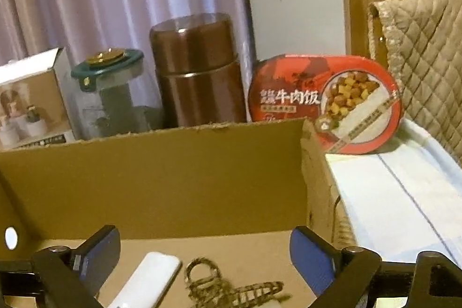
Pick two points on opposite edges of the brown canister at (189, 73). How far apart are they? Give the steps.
Physical size ≈ 10.5 cm
Opposite edges: (157, 79), (239, 64)
Size in pixels = √((239 − 157)² + (79 − 64)²) = 83 px
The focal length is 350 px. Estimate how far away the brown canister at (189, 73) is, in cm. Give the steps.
Distance = focal length × physical size ÷ size in pixels = 350 × 10.5 ÷ 83 = 44.3 cm
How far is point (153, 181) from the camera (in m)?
0.327
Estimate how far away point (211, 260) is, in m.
0.334
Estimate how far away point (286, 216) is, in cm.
33.8
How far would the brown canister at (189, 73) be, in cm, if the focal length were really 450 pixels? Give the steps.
Distance = focal length × physical size ÷ size in pixels = 450 × 10.5 ÷ 83 = 56.9 cm
